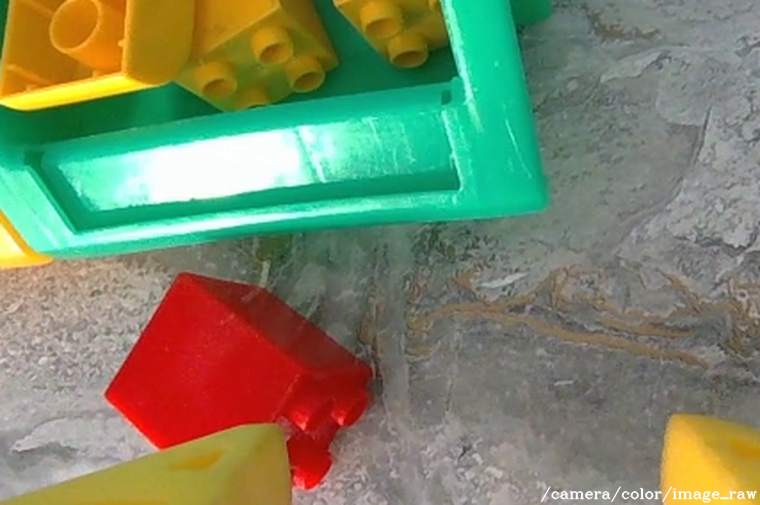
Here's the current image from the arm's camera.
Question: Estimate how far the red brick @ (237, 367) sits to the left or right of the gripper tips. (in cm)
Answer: Left by 5 centimeters

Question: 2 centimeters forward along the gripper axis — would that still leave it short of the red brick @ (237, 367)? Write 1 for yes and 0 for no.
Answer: 1

